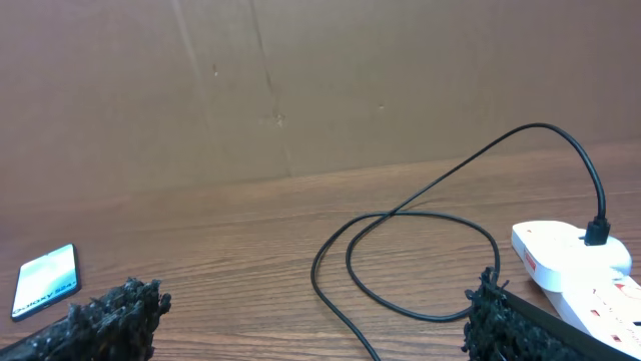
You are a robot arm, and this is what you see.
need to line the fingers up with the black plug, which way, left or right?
right

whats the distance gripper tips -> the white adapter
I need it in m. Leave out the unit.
0.272

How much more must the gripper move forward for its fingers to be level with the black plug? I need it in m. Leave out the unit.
0.151

